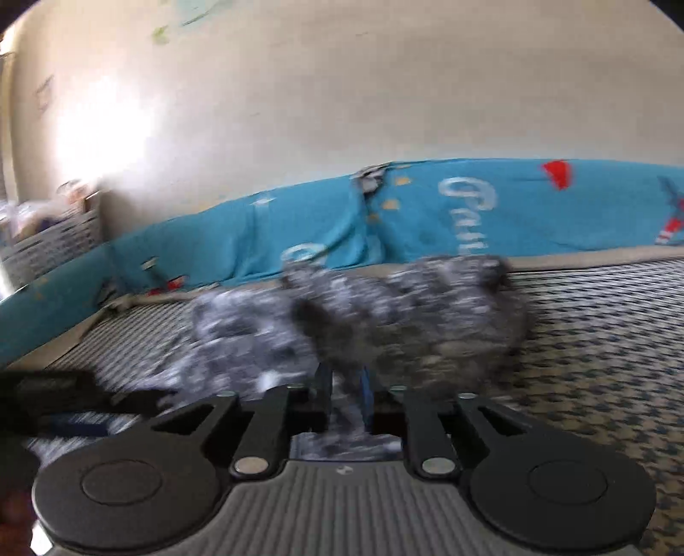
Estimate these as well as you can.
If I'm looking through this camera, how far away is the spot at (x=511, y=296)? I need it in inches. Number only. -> 13.8
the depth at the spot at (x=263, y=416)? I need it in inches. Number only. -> 3.0
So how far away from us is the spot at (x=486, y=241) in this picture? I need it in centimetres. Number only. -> 46.5
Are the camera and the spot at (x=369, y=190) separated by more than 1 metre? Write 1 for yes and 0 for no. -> 0
